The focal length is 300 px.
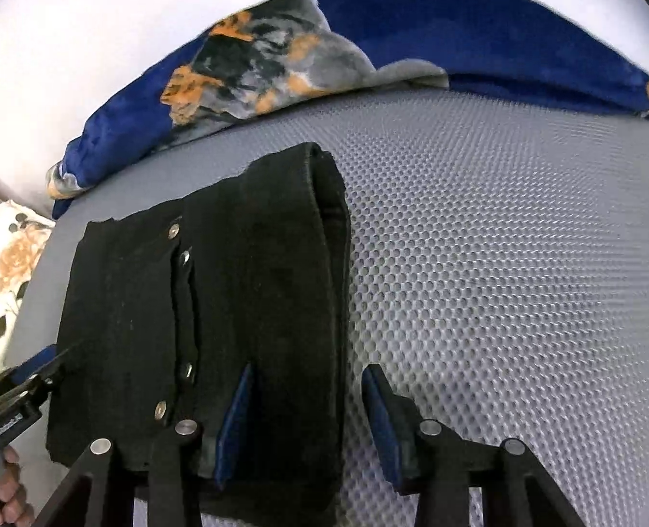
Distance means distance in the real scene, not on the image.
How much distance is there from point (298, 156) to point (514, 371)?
0.143 metres

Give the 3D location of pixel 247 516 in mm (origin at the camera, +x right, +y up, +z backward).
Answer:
(-35, -118, -100)

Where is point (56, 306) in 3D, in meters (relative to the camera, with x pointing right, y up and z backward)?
(-0.341, -0.044, -0.265)

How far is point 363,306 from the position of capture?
0.506 ft

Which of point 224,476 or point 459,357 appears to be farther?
point 459,357

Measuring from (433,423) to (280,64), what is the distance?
11.47 inches

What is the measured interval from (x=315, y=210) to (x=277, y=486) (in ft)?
0.390

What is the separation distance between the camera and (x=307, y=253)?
12.2 centimetres

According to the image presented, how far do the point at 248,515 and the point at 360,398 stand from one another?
0.266ft

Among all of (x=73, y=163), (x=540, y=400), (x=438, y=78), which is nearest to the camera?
(x=540, y=400)

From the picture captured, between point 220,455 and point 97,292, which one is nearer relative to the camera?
point 220,455

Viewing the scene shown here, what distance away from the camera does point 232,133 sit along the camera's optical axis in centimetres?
29.8

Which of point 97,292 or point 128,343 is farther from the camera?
point 97,292

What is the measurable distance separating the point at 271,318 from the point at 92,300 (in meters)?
0.175

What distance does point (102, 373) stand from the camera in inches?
5.96

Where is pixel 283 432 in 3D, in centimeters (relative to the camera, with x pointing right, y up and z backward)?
(-1.6, -6.7, -10.5)

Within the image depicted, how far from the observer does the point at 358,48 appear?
204 millimetres

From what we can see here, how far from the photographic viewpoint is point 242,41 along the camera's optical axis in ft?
0.730

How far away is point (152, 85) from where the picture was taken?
255mm

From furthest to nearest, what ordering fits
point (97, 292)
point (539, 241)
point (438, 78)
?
point (438, 78), point (97, 292), point (539, 241)

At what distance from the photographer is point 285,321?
0.393 feet

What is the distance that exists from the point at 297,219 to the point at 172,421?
0.116 metres

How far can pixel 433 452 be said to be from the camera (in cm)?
6.3
